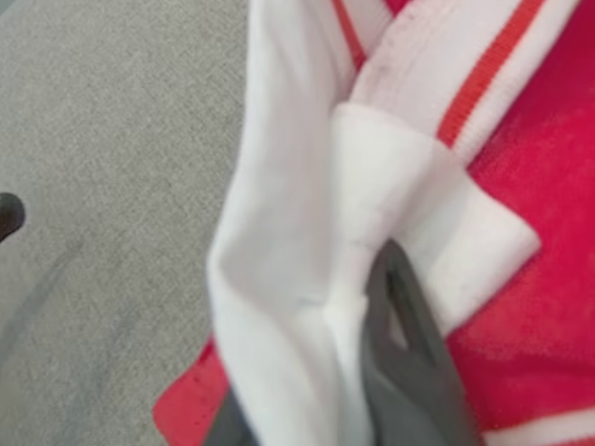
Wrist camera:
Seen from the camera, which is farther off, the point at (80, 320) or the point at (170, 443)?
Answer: Probably the point at (80, 320).
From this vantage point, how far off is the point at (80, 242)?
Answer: Close to 0.258 m.
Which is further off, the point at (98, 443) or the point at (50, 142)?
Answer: It would be the point at (50, 142).
